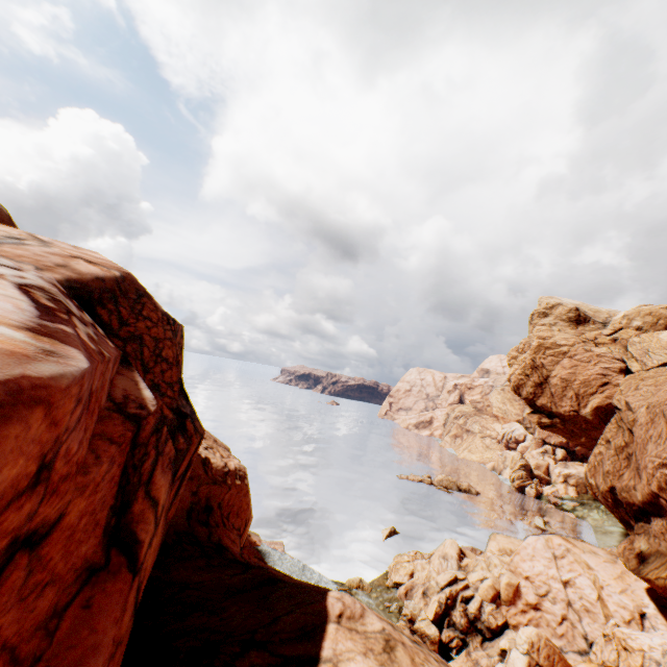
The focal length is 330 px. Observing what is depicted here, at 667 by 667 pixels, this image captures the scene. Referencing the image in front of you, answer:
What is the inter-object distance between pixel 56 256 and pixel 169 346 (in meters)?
3.46

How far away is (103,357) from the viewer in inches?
201

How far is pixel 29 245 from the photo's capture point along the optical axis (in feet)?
27.0

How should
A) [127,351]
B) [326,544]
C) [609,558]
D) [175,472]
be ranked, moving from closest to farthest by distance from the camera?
[127,351]
[175,472]
[609,558]
[326,544]

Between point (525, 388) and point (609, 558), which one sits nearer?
point (609, 558)

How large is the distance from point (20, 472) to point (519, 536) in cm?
6799

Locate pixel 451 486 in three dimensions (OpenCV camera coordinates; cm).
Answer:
(2518, 3250, 7100)

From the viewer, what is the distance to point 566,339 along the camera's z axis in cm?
5466

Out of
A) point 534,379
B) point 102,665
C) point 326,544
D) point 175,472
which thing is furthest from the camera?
point 534,379

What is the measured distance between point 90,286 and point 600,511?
92584 mm

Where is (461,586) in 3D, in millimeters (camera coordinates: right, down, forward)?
(11335, 22438, 29609)

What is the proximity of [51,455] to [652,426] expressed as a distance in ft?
92.0

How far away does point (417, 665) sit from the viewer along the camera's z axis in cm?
743

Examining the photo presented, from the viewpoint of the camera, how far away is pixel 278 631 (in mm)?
7605

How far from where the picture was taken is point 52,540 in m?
4.27

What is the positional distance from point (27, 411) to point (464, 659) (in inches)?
1381

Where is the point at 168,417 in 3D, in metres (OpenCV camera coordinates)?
(-4.21, 2.14, 8.49)

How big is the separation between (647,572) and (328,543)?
31388mm

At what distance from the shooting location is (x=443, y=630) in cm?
2769

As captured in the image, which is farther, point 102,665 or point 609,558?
point 609,558

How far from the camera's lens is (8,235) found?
8.59m

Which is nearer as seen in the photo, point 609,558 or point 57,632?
point 57,632

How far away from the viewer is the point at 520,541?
32844 mm
